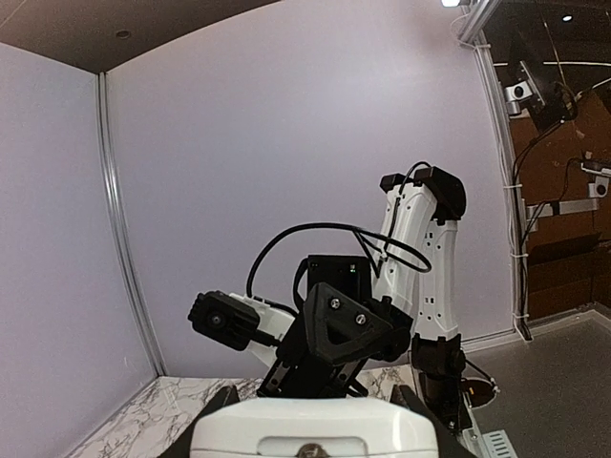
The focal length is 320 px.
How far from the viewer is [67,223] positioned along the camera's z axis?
650 mm

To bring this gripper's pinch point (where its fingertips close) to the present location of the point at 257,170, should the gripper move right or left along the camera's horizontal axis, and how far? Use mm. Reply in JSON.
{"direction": "left", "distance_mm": 129}

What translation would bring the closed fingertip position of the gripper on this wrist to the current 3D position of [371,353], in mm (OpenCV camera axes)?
(37, 22, 101)

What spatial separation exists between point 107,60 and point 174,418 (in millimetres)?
2801

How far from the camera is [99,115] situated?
2.561 ft

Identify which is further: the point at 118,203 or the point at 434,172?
the point at 118,203

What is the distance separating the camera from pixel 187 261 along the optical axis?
0.81 metres

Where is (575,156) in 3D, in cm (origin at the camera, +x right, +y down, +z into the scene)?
(62.4, -18.7, 57.2)

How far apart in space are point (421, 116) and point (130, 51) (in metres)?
2.55

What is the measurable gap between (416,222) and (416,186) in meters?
0.06

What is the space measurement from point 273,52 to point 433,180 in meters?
0.54

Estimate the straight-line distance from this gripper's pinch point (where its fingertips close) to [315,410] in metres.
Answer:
0.04

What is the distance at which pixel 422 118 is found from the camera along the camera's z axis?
2.162ft

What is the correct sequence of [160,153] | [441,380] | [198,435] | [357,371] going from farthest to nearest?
1. [160,153]
2. [441,380]
3. [357,371]
4. [198,435]

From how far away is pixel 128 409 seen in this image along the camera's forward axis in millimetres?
639

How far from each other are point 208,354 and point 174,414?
9.04 inches

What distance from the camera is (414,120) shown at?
2.175 feet

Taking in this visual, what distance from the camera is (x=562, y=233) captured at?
158.6 cm

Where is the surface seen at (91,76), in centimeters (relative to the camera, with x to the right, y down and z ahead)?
(-68.2, -49.2, 75.3)

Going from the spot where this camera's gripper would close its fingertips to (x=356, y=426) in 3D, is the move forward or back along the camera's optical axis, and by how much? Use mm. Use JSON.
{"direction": "back", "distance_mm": 40}

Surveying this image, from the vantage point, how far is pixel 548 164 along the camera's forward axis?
1.960ft

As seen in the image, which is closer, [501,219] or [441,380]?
[441,380]

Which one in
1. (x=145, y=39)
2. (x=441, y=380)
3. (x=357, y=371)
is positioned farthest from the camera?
(x=145, y=39)

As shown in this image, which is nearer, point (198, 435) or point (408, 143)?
point (198, 435)

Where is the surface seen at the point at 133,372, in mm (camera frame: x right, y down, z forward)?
(-506, 387, 762)

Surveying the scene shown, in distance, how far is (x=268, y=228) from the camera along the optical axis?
2.473 ft

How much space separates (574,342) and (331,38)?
2.961 ft
